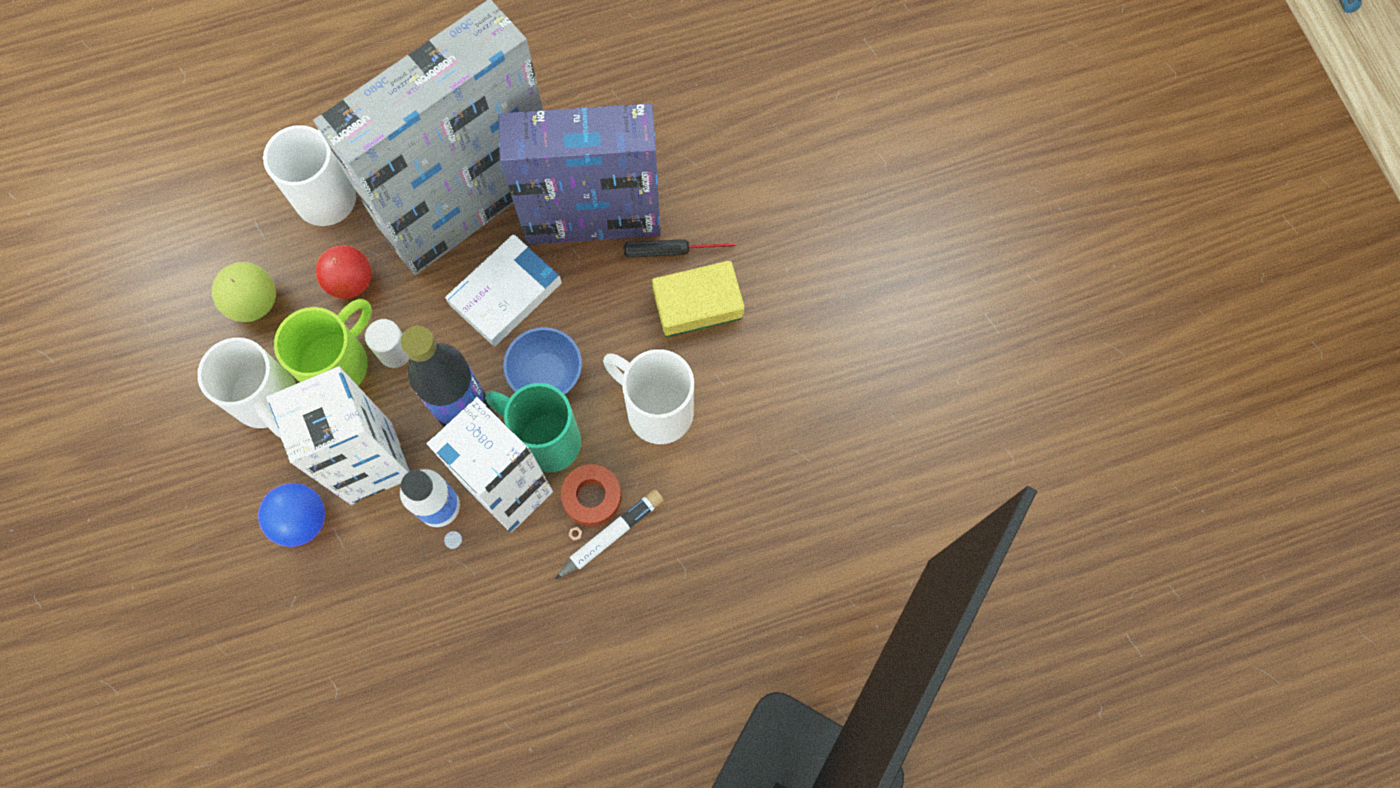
Input: From this vantage point, how far off is the box at (582, 172)?
(A) 0.56 m
(B) 1.20 m
(C) 2.56 m
Output: B
Input: Work out how far the sponge at (698, 299) is from the box at (582, 172).
(A) 0.20 m
(B) 0.10 m
Output: A
Input: distance from camera to the bottle at (429, 497)?
(A) 1.18 m
(B) 0.61 m
Output: A
Input: Determine the distance from the mug at (302, 163) to the bottle at (429, 497).
(A) 0.22 m
(B) 0.45 m
Output: B
